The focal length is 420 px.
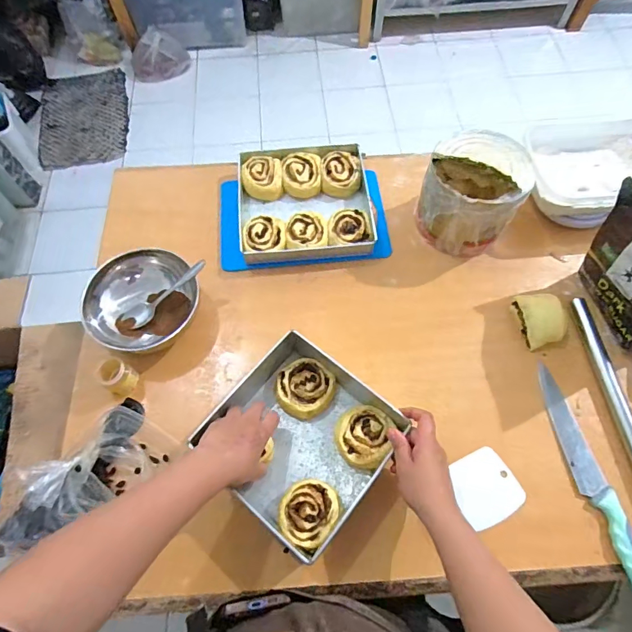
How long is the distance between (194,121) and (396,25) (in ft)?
3.389

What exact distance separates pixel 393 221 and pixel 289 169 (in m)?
0.209

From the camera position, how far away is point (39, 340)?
2.207 ft

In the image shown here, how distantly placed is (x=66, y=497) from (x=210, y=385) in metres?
0.220

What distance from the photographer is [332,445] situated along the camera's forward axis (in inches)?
23.24

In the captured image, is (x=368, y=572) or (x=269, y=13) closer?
(x=368, y=572)

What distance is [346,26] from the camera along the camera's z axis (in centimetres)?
198.5

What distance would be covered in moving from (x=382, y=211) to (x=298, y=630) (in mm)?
621

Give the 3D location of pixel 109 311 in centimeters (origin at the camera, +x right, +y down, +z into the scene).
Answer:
(-30.8, -0.7, 62.7)

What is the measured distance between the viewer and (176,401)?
613 mm

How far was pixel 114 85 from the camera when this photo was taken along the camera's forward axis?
194.6cm

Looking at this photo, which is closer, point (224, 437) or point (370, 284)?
point (224, 437)

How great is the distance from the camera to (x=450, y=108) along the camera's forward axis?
1862 mm

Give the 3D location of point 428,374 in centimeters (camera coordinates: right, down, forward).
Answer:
(16.9, 8.7, 63.0)

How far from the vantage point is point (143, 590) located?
1.698 feet

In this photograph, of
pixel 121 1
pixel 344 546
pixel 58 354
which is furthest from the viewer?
pixel 121 1

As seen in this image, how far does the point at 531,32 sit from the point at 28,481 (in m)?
2.401

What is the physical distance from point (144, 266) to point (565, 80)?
7.262ft

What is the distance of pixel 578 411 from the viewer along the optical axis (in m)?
0.599

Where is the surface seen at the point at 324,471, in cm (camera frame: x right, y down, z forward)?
(1.2, 21.2, 57.5)

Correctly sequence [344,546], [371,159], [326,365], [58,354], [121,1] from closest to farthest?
1. [344,546]
2. [326,365]
3. [58,354]
4. [371,159]
5. [121,1]

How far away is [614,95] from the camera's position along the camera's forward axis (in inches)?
79.42

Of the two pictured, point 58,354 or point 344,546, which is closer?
point 344,546
